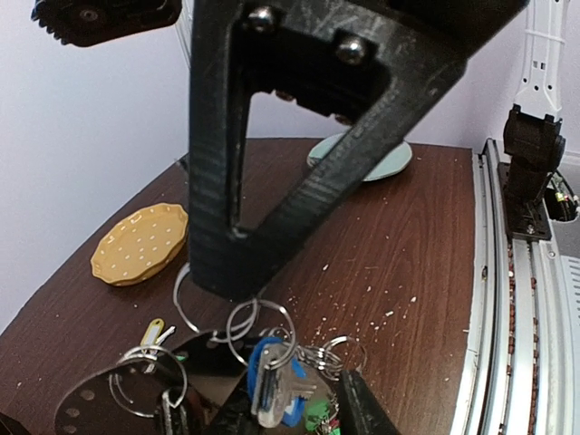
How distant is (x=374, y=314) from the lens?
0.31m

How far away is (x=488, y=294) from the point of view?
0.960 ft

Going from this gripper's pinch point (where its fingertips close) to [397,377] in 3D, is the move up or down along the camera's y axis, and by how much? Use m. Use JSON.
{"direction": "down", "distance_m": 0.089}

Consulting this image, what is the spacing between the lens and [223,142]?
2.45 inches

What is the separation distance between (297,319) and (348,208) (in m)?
0.20

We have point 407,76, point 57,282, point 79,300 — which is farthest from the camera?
point 57,282

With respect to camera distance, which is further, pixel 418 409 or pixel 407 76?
pixel 418 409

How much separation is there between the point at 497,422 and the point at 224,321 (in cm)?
30.7

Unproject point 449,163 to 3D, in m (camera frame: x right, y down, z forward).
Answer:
(0.279, -0.116, 0.510)

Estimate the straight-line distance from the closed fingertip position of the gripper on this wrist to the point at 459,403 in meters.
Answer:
0.21

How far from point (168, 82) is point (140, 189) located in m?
0.29

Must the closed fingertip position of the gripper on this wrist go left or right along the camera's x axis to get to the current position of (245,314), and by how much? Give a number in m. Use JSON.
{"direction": "left", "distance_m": 0.064}

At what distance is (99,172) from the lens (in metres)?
0.56

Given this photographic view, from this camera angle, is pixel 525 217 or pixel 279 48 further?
pixel 525 217

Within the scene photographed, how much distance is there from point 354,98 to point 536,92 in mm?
360

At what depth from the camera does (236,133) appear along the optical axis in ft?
0.22

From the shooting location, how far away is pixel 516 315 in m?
0.26

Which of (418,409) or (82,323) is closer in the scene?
(418,409)

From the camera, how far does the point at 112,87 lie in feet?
1.81

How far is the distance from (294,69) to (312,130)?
0.70m

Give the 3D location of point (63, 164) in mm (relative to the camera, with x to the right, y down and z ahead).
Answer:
(-478, -126, 485)

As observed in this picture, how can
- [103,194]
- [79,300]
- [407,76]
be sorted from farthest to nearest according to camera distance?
[103,194], [79,300], [407,76]

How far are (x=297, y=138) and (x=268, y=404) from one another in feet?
2.24

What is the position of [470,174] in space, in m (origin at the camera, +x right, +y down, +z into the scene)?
(0.302, -0.091, 0.473)

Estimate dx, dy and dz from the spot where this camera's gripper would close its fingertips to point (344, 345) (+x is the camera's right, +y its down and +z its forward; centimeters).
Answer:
(4.5, 6.8, 19.6)

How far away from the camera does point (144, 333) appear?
34.0 cm

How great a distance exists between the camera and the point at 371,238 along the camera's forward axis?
0.40 m
